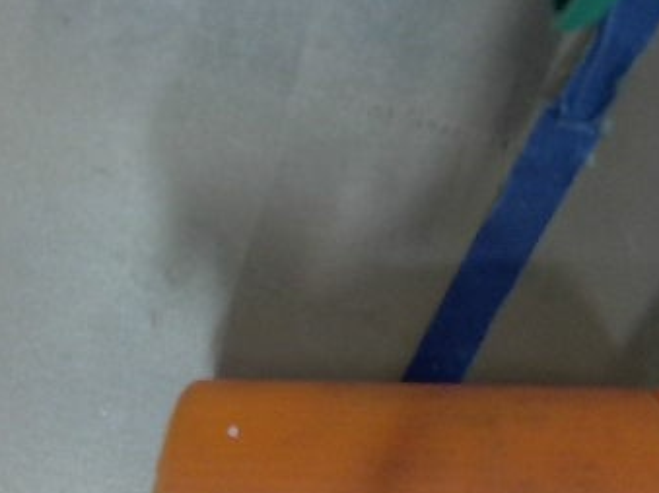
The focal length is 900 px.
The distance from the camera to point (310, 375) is 6.5 in.
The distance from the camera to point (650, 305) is 6.0 in.
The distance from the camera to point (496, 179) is 5.7 in.
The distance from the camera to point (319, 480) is 5.2 in.
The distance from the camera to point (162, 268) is 6.2 in.
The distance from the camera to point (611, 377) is 6.3 in.
